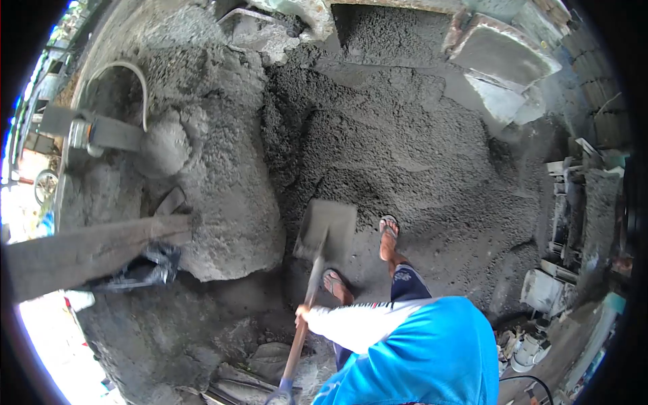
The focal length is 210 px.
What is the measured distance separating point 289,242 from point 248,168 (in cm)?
59.1

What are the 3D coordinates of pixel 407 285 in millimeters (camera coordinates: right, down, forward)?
(300, 283, 643)

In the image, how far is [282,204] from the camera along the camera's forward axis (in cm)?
103.1

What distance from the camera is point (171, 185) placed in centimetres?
61.3

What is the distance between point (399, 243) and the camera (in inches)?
46.41

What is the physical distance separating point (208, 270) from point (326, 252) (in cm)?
48.6

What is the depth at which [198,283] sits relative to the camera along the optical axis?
0.970m

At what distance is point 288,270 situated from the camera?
126.8cm

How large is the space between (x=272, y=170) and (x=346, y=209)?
1.241 feet

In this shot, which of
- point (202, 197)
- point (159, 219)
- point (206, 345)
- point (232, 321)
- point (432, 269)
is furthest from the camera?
point (432, 269)

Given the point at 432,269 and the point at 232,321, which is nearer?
the point at 232,321

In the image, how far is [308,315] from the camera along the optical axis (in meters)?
0.614

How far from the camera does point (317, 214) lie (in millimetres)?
931

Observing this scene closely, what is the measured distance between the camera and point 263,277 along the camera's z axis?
1.200 meters

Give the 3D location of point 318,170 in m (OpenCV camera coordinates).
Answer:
(-0.014, -0.172, 1.046)

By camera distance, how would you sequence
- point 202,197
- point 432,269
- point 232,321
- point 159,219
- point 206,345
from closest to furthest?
point 159,219 → point 202,197 → point 206,345 → point 232,321 → point 432,269

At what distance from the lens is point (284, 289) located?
1247 millimetres

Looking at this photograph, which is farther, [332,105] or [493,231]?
[493,231]

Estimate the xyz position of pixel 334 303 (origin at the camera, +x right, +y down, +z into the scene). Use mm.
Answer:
(76, 600, 1162)

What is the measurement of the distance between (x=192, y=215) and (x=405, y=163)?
37.89 inches

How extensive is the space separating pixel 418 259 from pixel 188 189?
4.201ft

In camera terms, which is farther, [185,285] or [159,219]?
[185,285]

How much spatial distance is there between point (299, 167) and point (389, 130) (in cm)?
46.6
